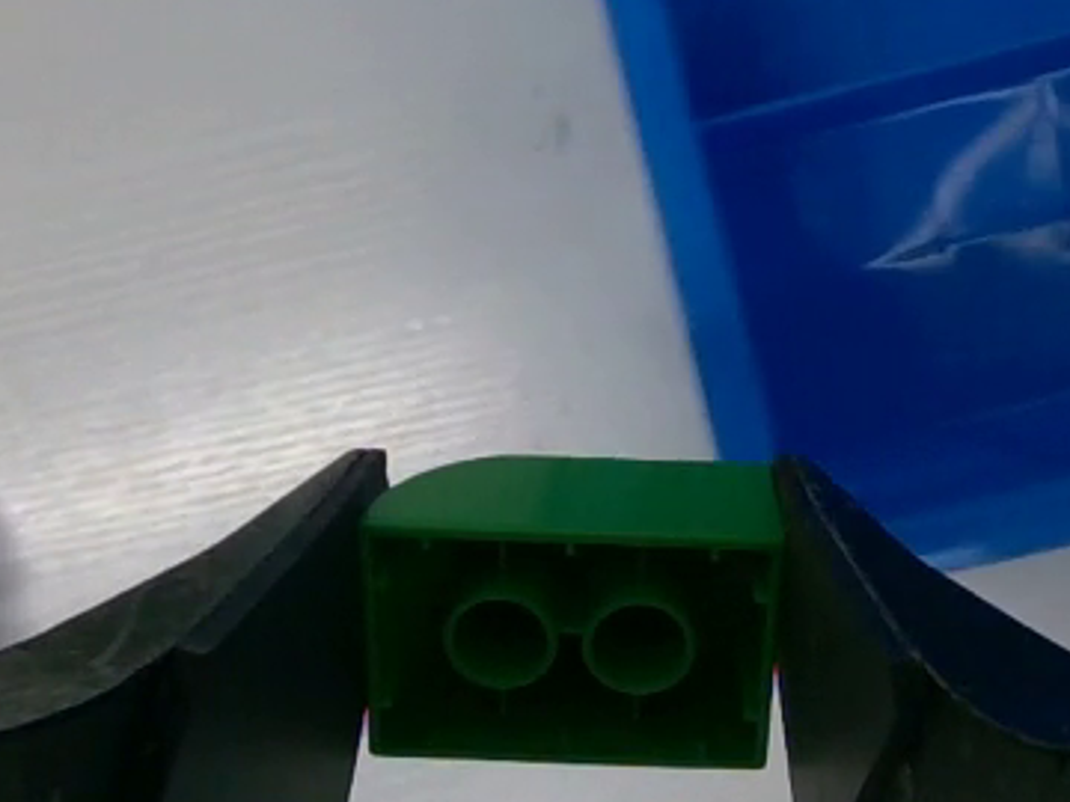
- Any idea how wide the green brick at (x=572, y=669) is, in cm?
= 4.4
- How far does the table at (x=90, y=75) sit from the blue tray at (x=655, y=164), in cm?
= 16.9
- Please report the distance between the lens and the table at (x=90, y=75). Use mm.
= 297
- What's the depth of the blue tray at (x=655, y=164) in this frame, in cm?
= 21.3
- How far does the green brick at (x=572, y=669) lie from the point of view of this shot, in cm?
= 13.0
